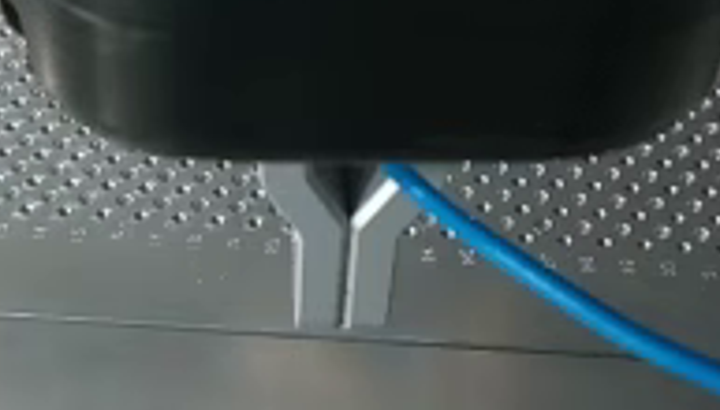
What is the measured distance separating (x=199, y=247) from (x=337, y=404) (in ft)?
0.373

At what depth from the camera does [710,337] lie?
56.2 centimetres

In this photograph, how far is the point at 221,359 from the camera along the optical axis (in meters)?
0.526

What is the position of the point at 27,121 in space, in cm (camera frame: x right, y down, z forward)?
(-18.5, -4.7, 62.2)

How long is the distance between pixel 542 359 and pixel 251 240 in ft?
0.510

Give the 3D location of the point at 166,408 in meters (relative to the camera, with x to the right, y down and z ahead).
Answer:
(-0.088, 0.092, 0.505)

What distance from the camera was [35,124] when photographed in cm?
61.9

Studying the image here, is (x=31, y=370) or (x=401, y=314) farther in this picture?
(x=401, y=314)

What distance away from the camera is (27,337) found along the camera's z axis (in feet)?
1.719

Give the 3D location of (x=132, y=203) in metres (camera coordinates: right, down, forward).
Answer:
(-0.119, -0.001, 0.587)

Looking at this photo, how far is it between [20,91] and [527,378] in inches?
12.79

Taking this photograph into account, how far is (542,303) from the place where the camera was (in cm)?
56.6

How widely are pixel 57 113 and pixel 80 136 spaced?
0.074 ft

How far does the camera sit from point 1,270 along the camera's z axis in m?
0.549

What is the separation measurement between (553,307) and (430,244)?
0.069 meters

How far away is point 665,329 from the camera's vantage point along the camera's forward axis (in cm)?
56.2

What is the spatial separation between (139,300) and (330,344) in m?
0.096

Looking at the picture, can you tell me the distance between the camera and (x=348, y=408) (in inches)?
20.27

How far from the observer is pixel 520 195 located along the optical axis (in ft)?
2.014
